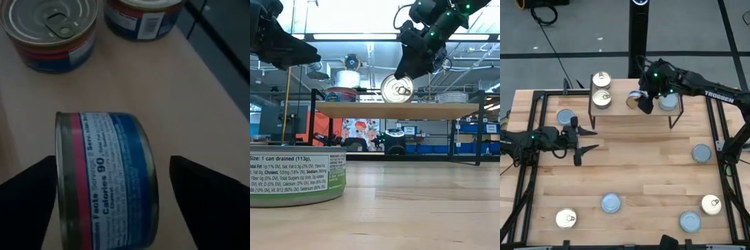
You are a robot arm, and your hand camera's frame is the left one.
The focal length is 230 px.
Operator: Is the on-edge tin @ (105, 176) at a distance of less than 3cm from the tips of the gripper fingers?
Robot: yes
